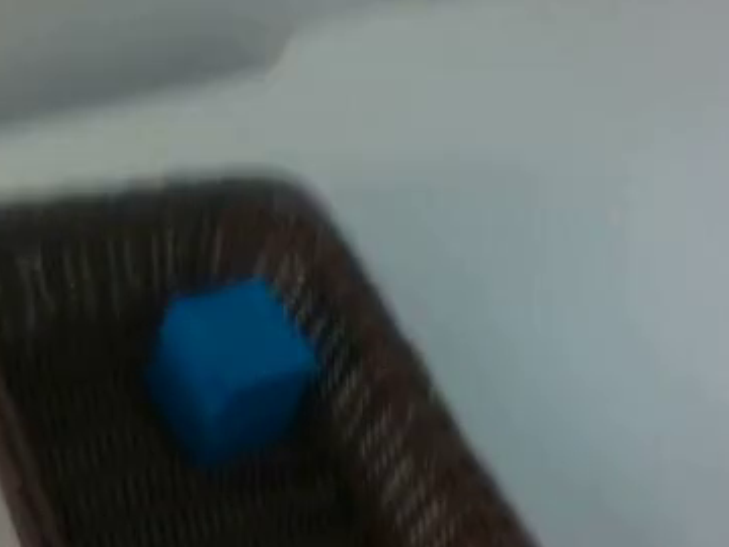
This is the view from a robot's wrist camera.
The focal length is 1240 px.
Operator: Set the gripper width for the small blue block: how wide is it? Use centimetres. Leave out the unit.
Robot: 7.0
Operator: Tell me the distance from the viewpoint to the small blue block. Use centimetres. Leave out the unit.
Robot: 51.1
